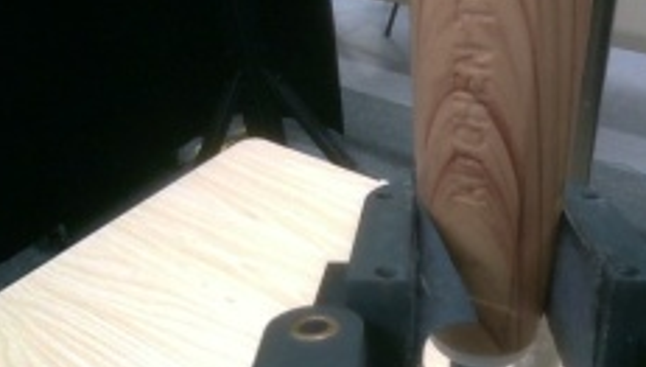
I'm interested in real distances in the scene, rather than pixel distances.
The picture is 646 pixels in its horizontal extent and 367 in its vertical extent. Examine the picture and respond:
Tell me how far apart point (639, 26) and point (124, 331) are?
1493mm

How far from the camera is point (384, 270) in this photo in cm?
7.8

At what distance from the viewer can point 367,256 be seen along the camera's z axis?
0.081m

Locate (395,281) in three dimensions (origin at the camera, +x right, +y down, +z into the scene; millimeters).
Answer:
(9, 12, 75)

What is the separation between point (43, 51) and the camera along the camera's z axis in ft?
4.011

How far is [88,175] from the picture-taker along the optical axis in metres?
1.390

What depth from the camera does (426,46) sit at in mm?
82

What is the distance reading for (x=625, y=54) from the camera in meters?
2.302

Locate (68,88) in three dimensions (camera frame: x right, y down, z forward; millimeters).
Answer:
(-487, -186, 1289)

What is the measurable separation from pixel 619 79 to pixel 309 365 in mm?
2408

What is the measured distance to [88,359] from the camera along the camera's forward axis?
1.634 feet

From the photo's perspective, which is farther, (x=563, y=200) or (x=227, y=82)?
(x=227, y=82)

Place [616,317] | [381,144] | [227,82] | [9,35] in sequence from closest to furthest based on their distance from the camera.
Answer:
1. [616,317]
2. [9,35]
3. [227,82]
4. [381,144]

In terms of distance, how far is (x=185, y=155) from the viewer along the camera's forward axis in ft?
5.472

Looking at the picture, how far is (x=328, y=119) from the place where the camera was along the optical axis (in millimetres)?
1925

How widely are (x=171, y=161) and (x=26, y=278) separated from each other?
1016 millimetres

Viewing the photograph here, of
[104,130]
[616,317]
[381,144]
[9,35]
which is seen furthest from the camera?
[381,144]

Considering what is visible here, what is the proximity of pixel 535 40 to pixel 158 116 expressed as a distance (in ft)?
4.899

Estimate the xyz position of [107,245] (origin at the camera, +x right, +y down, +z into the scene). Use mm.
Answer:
(-195, 57, 605)

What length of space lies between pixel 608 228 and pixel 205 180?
61.3cm

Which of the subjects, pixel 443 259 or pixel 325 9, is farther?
pixel 325 9

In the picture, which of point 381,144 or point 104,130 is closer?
point 104,130

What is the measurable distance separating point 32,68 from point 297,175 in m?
0.768
